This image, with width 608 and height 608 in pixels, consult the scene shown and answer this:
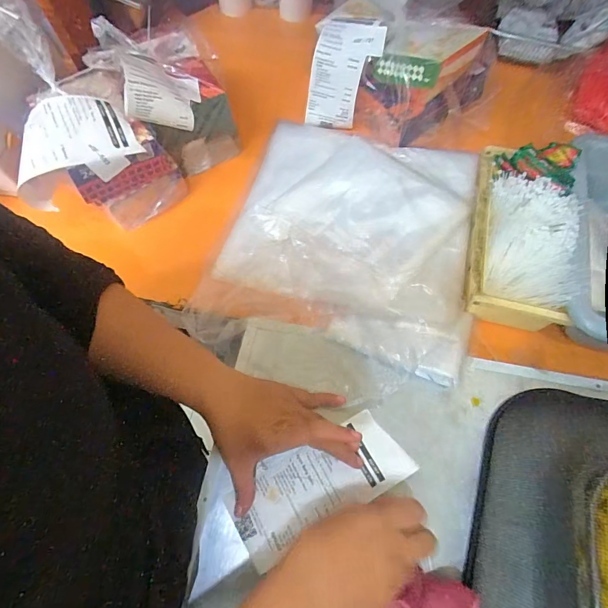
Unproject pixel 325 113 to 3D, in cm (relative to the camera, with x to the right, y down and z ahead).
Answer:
(3.4, -30.2, 59.5)

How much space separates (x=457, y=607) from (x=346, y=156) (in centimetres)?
53.2

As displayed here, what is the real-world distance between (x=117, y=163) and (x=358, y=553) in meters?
0.478

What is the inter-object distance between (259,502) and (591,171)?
1.736ft

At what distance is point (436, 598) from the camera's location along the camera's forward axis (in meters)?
0.315

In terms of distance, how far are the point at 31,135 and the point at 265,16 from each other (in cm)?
55.2

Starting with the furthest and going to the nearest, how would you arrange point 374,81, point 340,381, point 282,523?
1. point 374,81
2. point 340,381
3. point 282,523

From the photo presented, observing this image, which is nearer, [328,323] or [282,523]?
[282,523]

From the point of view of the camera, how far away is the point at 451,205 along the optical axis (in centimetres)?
51.2

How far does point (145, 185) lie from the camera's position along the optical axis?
50.4cm

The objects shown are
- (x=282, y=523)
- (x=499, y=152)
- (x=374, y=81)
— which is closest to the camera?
(x=282, y=523)

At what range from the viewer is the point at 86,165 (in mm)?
439

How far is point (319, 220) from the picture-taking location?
0.515 metres

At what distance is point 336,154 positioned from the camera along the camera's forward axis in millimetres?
556

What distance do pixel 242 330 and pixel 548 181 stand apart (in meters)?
0.391

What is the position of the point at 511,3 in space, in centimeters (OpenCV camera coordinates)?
(38.1, -55.2, 68.8)

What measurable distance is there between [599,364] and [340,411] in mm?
312

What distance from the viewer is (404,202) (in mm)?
518

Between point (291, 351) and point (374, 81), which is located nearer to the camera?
point (291, 351)

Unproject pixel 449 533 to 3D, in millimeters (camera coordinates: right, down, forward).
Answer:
(142, 223, 365)

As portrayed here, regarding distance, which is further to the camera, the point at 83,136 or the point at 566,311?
the point at 83,136

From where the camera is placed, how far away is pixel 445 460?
1.280 ft

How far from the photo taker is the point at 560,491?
0.351 metres
